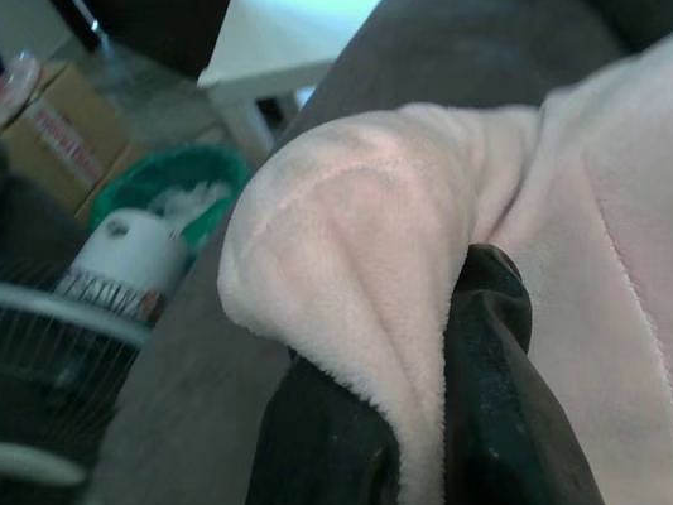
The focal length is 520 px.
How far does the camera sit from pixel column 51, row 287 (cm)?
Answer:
Approximately 48.6 centimetres.
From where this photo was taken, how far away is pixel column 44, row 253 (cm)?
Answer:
Maybe 64.2 centimetres.
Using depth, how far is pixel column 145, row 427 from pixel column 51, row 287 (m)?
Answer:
About 0.270 metres, straight-line.
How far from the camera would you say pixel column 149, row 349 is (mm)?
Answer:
I'd estimate 316 millimetres.
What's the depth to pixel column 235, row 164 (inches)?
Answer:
Its depth is about 33.8 inches.
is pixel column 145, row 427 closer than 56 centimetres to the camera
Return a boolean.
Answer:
true
